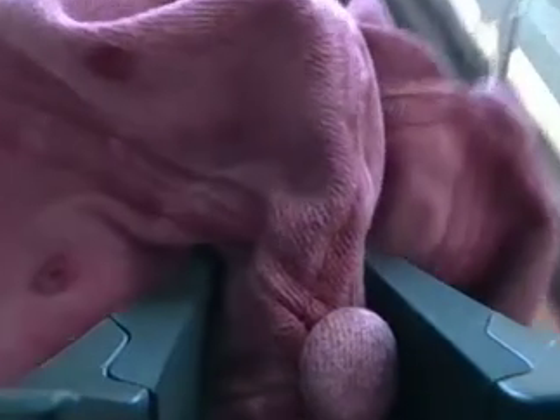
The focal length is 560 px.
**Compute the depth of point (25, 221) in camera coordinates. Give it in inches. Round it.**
4 in

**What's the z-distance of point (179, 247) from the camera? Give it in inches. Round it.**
4 in

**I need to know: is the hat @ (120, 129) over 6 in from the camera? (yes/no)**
no

